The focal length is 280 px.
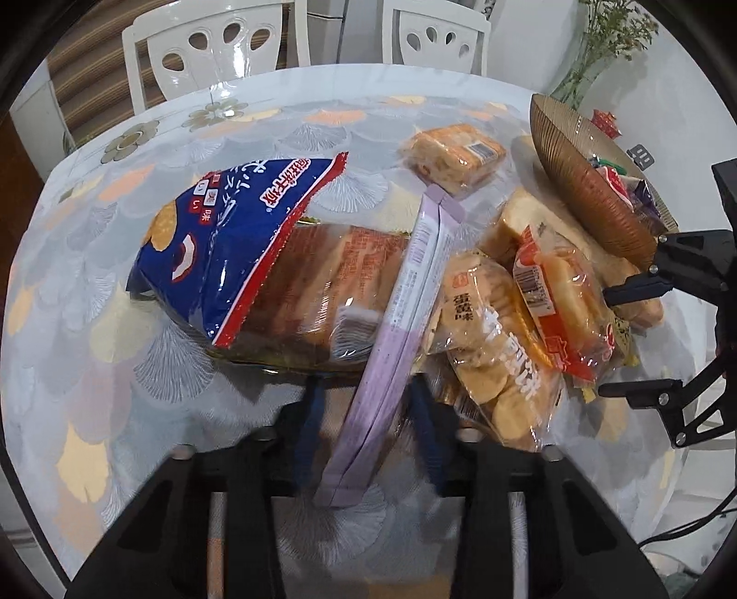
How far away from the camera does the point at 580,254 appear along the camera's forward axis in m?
0.099

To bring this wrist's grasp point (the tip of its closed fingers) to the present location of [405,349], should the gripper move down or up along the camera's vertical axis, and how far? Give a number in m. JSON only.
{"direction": "up", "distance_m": 0.019}

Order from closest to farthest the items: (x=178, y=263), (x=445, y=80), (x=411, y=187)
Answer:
(x=178, y=263), (x=411, y=187), (x=445, y=80)

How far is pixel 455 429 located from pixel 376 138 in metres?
0.221

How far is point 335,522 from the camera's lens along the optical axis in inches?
3.88

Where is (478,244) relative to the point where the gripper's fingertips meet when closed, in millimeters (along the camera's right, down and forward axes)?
(76, -77, 44)

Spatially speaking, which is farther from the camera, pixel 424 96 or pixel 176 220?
pixel 424 96

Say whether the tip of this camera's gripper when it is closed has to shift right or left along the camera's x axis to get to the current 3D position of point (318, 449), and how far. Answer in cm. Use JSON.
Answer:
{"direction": "left", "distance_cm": 2.0}

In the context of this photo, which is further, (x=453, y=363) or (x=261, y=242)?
(x=453, y=363)

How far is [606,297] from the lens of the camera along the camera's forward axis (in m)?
0.146

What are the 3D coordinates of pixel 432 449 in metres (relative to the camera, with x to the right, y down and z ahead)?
(0.021, 0.043, 0.077)

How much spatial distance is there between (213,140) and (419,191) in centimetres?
17.6

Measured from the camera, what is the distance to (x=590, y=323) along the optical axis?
96mm

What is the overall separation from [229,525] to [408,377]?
0.086m

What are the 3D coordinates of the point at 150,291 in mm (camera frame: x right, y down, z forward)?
(-120, -9, 126)

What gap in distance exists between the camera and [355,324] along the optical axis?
104 millimetres

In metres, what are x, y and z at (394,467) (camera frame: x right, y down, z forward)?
(0.013, 0.072, 0.113)

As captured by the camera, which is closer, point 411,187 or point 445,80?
point 411,187

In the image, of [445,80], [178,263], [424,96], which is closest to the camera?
[178,263]

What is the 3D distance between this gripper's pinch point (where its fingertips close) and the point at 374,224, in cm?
9.3

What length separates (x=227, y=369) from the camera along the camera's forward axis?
0.119m

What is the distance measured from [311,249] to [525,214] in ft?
0.430

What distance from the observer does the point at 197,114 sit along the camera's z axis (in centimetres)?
22.8

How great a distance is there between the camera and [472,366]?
11.0 centimetres

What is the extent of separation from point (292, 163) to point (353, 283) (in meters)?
0.057

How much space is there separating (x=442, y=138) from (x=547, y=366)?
166mm

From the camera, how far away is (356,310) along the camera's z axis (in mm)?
105
